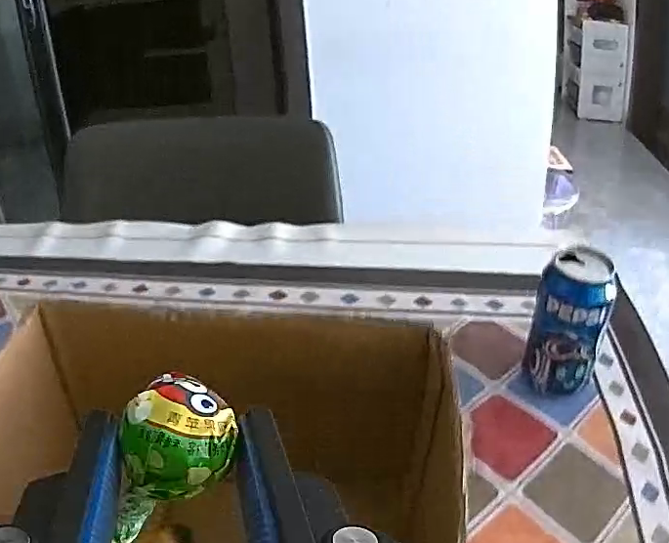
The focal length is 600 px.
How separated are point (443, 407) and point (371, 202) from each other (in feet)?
4.17

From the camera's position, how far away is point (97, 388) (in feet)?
1.16

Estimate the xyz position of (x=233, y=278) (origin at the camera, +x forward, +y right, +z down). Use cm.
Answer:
(62.3, -10.5, 0.8)

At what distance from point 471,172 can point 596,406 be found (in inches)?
42.69

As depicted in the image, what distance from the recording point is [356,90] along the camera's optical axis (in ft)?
4.52

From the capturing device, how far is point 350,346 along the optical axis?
319 millimetres

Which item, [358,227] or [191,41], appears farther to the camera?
[191,41]

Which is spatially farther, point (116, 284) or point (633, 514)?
point (116, 284)

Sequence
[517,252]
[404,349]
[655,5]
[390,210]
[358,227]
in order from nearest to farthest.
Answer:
[404,349], [517,252], [358,227], [390,210], [655,5]

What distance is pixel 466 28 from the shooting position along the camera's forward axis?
4.226 ft

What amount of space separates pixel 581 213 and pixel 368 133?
4.337ft

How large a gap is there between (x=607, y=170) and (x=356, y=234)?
247.2 cm

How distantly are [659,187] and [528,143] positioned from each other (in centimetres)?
157.0

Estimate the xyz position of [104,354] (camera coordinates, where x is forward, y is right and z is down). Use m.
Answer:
(0.337, -0.135, 0.050)

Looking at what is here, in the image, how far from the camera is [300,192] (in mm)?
741

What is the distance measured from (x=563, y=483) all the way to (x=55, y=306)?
0.36m

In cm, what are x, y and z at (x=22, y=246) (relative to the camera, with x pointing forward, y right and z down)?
(68.6, -39.0, -3.2)

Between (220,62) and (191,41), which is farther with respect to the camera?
(191,41)

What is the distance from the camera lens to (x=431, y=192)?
150.7 centimetres

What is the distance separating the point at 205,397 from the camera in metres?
0.11

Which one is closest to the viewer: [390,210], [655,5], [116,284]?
[116,284]

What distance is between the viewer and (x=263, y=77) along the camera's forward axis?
154.5cm

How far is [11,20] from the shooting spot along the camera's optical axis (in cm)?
142.2
